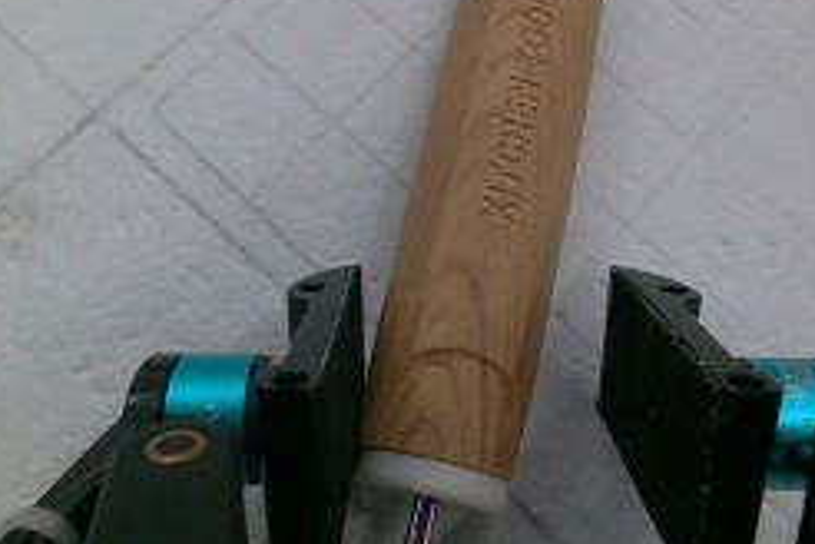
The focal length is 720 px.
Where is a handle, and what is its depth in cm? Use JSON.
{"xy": [455, 369], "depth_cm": 8.0}
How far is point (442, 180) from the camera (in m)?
0.088
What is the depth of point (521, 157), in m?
0.088
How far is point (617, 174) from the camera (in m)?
0.121
